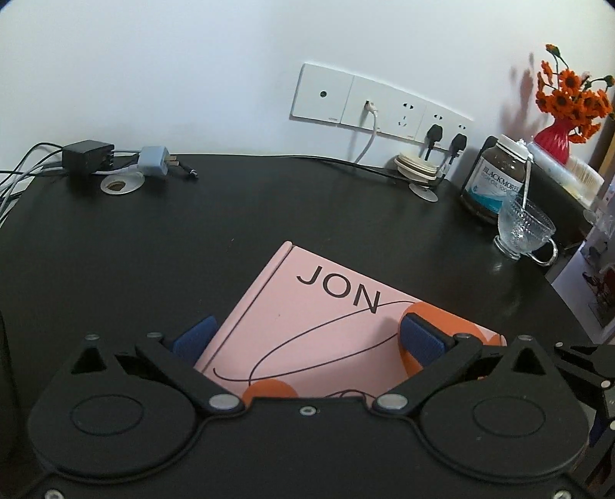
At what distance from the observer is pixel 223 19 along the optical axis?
28.5 cm

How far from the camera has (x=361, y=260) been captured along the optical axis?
293 millimetres

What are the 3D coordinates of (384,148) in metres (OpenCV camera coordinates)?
(0.148, -0.192, 0.513)

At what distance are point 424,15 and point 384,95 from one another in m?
0.185

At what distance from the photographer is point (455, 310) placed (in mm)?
269

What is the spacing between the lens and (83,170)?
26.8 cm

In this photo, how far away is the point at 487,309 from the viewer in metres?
0.285

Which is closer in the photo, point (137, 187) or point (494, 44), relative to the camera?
point (137, 187)

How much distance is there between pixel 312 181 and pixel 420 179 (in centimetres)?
22.9

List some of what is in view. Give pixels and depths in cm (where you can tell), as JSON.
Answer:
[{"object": "black desk", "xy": [269, 215], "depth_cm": 31.4}, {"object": "black adapter", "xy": [88, 157], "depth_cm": 26.5}, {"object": "glass cup", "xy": [523, 230]}, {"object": "brown supplement jar", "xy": [496, 180], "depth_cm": 41.7}]

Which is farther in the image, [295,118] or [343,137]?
[343,137]

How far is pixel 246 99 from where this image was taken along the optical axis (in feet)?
1.249

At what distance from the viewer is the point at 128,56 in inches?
10.55

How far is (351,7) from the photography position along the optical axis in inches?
12.56

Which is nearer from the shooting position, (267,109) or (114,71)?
(114,71)

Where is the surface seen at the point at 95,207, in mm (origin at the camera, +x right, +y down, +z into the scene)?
(-232, -45, 248)

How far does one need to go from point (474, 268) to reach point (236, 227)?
30.8 centimetres
